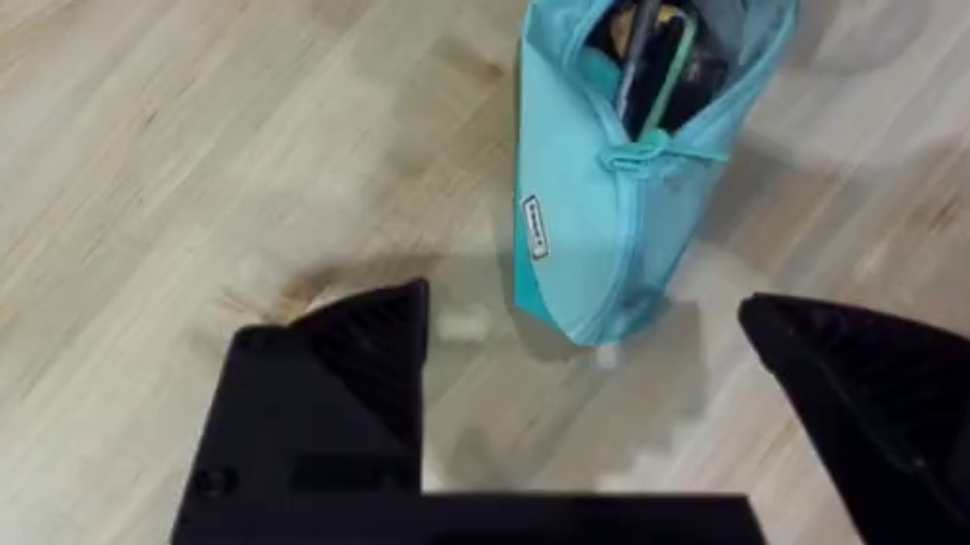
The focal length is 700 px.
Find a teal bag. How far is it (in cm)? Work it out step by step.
Position in the image: (612, 191)
Endpoints: (520, 54), (728, 154)
Size in the image = sqrt((728 - 520)^2 + (154 - 54)^2) = 231 px
Physical size: about 11.3 cm
Distance = focal length * physical size / size in the image = 700 * 11.3 / 231 = 34.2 cm
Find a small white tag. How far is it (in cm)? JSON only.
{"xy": [539, 245], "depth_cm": 36.5}
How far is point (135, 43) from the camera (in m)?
0.426
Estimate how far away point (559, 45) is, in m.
0.365
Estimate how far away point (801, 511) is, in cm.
38.7
